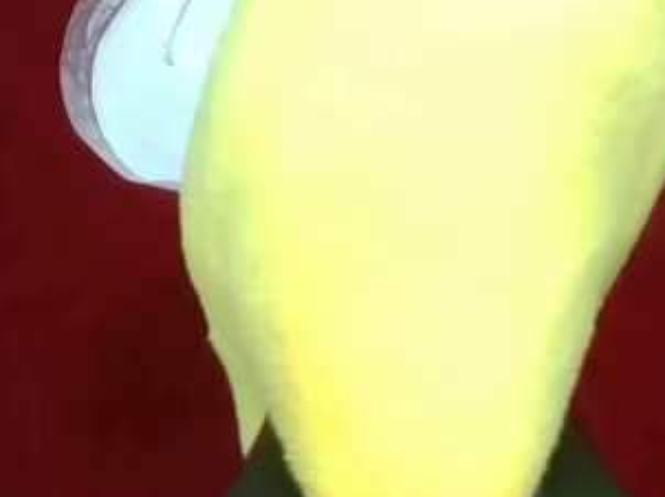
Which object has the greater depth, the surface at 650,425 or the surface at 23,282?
The surface at 23,282, it's more distant.
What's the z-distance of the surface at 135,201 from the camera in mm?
It's about 418 mm away.
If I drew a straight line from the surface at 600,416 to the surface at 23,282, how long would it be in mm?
About 341 mm apart.
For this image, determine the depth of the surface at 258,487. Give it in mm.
100 mm or so.
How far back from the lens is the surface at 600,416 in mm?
About 108 mm.
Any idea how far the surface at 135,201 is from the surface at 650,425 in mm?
Close to 168 mm.
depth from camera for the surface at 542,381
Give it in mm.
I'd estimate 96 mm.
